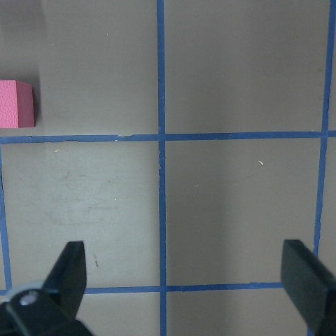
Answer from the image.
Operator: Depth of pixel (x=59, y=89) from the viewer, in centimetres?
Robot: Pixel (x=59, y=89) sits 46.0 centimetres from the camera.
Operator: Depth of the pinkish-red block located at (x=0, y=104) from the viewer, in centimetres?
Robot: The pinkish-red block located at (x=0, y=104) sits 40.1 centimetres from the camera.
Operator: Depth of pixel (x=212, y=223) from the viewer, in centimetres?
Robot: Pixel (x=212, y=223) sits 50.3 centimetres from the camera.
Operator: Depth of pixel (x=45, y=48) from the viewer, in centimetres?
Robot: Pixel (x=45, y=48) sits 45.0 centimetres from the camera.
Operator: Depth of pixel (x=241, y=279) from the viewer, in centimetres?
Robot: Pixel (x=241, y=279) sits 52.1 centimetres from the camera.
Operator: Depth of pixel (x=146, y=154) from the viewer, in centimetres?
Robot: Pixel (x=146, y=154) sits 48.1 centimetres from the camera.
